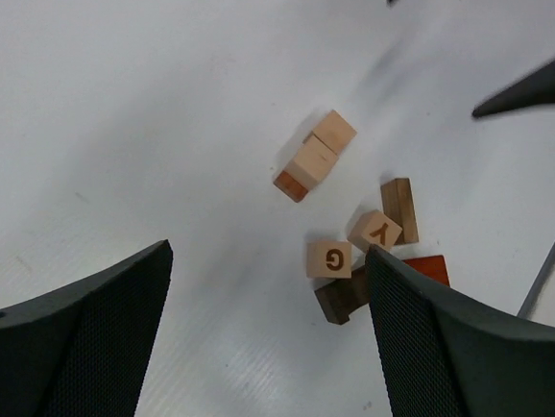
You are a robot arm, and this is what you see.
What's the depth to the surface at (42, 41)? ~32 cm
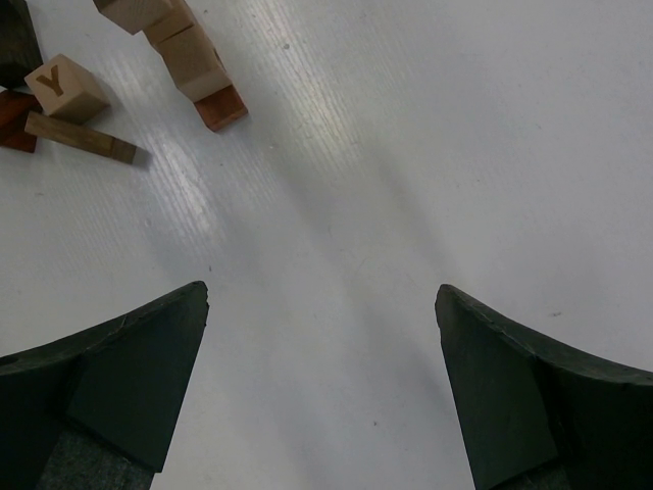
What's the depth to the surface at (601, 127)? ~28 cm
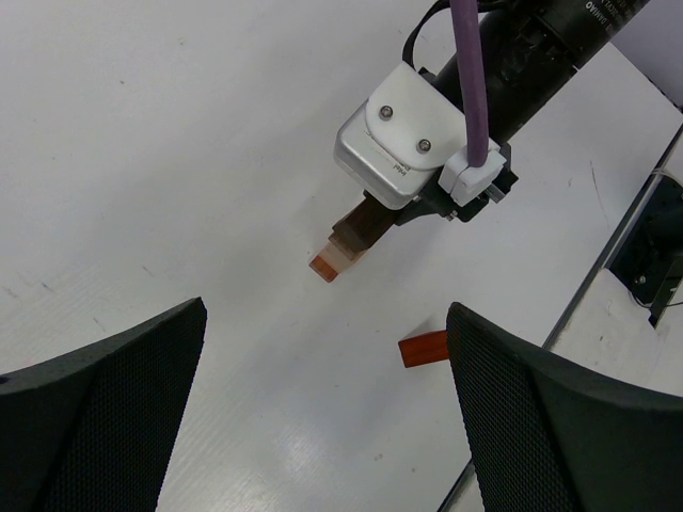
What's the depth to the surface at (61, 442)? ~7 cm
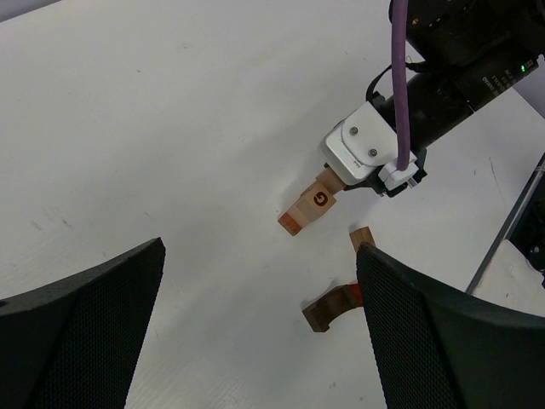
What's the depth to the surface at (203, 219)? ~41 cm
